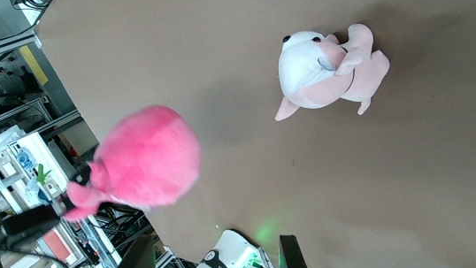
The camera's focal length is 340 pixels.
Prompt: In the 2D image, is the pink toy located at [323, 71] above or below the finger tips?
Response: Above.

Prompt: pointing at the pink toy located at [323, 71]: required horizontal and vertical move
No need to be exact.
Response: Right: 13 cm; up: 10 cm.

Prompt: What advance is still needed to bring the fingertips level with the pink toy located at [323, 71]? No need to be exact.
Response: 30 cm.

